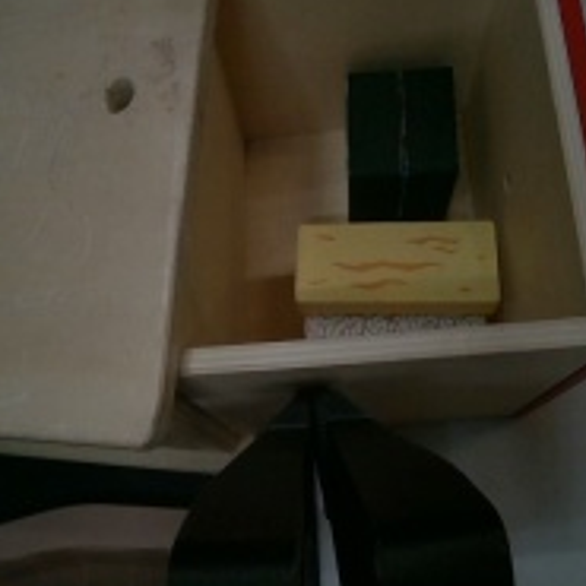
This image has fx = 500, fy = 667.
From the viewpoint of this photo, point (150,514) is two hundred twenty-three millimetres away.
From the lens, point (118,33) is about one hundred fifty-seven millimetres away.
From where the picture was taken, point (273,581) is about sixty-nine millimetres away.
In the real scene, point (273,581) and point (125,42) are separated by one hundred thirty-three millimetres, point to point.
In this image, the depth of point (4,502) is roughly two hundred forty-one millimetres.
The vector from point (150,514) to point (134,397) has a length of one hundred twelve millimetres.
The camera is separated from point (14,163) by one hundred fifty-two millimetres.
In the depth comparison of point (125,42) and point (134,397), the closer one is point (134,397).
